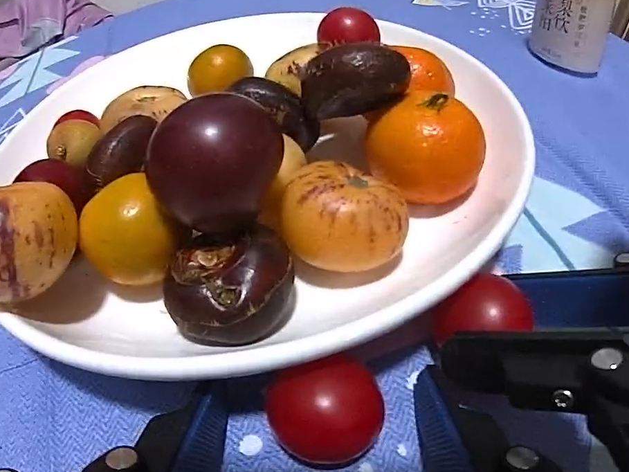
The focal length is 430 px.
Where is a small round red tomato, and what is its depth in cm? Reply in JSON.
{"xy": [324, 410], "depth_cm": 9.8}
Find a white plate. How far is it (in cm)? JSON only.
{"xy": [90, 322], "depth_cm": 12.6}
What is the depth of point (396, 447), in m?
0.11
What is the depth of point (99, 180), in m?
0.13
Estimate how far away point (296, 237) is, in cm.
12.5
